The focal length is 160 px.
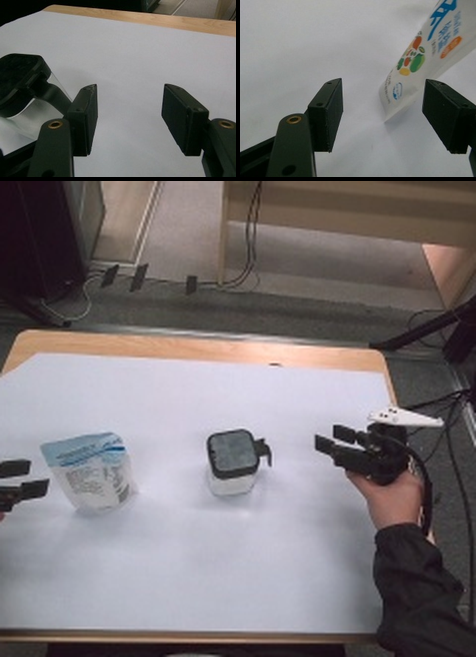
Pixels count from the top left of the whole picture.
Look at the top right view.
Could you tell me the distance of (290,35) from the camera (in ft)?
0.753

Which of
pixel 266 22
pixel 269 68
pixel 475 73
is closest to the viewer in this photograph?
pixel 269 68

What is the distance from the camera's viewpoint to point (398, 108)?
0.569ft

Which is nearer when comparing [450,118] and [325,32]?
[450,118]

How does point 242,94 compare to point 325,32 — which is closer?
point 242,94

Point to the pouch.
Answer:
(428, 51)

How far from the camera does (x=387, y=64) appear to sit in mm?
241

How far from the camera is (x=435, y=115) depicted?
0.090 meters

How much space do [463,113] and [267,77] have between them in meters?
0.194

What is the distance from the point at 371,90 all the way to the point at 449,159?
0.413 feet

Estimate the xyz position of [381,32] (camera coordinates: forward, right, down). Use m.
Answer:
(0.279, 0.041, -0.099)

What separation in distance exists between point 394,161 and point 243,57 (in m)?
0.210

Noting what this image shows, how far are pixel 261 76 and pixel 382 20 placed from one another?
223mm

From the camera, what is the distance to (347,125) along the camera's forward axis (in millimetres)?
179

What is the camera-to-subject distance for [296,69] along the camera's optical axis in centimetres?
20.3

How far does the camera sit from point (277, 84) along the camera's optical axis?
0.187m

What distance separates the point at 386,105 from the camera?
0.193 metres

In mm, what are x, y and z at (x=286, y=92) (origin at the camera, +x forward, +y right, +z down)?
(184, -79, 5)
